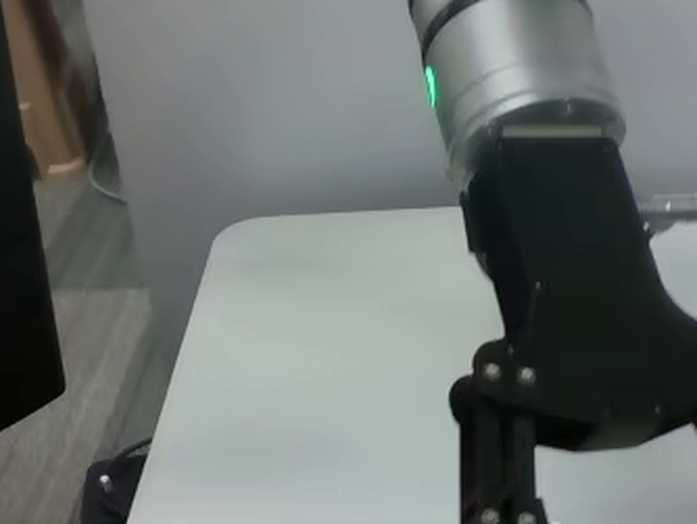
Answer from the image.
between point (122, 418) and point (274, 72) which is further from camera
As for point (122, 418) and point (274, 72), the farther away is point (122, 418).

please estimate depth for point (339, 401)
I need it in mm.
From the lens, point (339, 401) is about 589 millimeters away.

For this image, determine the depth of point (604, 385). I need it in mm.
Judging by eye, point (604, 385) is 366 millimeters from the camera.

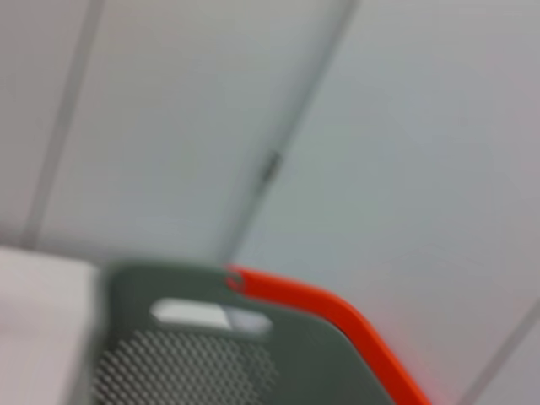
between point (275, 143) and point (484, 179) which is further from camera
As for point (275, 143) and point (484, 179), the farther away is point (275, 143).

please estimate depth for point (444, 327)
I need it in mm.
From the lens, point (444, 327) is about 441 millimeters away.

For this image, determine the depth of point (125, 103). I need it in mm.
Judging by eye, point (125, 103) is 587 millimeters from the camera.

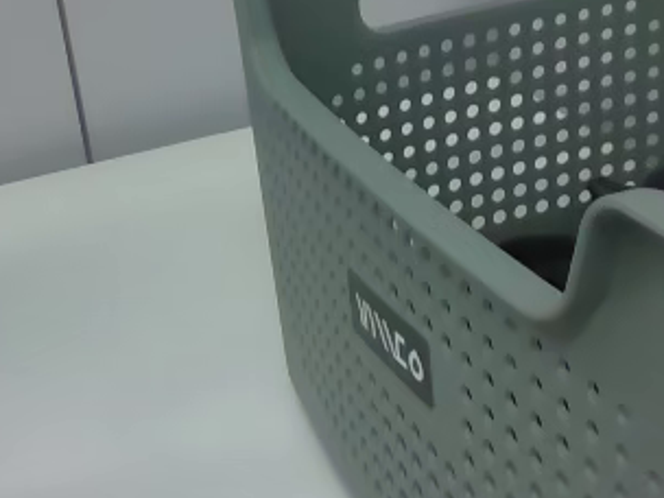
please estimate depth for point (108, 300)
I need it in mm.
From the lens, point (108, 300) is about 614 millimeters away.

For this image, determine the depth of point (173, 258). I need it in mm.
Judging by eye, point (173, 258) is 645 millimeters from the camera.

